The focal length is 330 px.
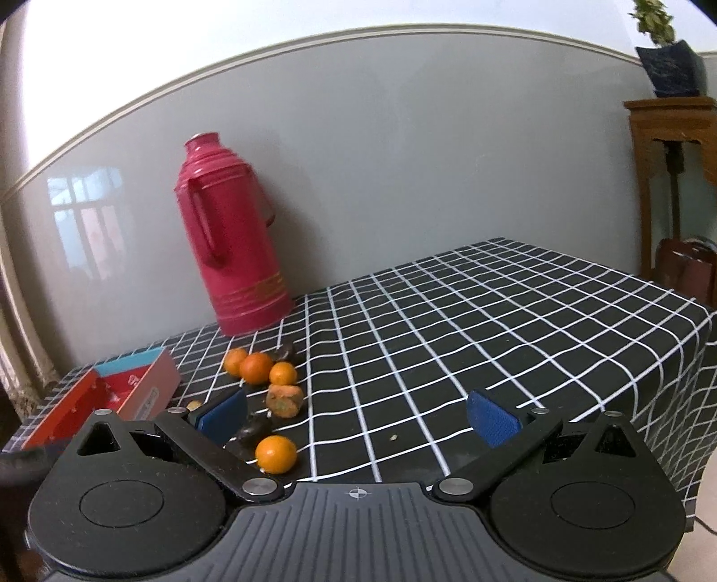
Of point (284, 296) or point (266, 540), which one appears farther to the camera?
point (284, 296)

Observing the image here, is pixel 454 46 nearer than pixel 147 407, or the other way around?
pixel 147 407

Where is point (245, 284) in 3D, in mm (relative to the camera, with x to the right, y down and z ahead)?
(-187, -43, 535)

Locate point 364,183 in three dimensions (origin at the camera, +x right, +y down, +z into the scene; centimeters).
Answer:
(1.3, -26.1, 65.4)

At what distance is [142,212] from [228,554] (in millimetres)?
752

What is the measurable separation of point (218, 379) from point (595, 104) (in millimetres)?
1162

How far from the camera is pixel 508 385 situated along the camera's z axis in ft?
0.880

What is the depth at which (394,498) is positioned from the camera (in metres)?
0.055

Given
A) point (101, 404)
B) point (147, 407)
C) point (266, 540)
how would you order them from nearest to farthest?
point (266, 540), point (147, 407), point (101, 404)

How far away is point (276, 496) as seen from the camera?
0.055 metres

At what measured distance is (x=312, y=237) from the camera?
671 mm

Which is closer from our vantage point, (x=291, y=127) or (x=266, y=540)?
(x=266, y=540)

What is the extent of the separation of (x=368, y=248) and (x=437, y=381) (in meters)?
0.436

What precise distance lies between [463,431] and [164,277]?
66.5 cm

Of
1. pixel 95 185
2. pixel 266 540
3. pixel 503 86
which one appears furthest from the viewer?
pixel 503 86

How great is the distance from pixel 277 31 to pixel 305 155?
0.322 meters

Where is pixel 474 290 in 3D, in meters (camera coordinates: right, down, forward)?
(0.175, -0.030, 0.481)

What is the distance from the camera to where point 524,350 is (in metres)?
0.308

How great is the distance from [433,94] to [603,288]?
1.759ft

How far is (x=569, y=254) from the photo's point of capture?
2.549 ft

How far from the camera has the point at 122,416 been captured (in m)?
0.276

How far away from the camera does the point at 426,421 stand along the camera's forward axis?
260 millimetres

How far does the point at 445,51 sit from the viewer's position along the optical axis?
58.1 cm
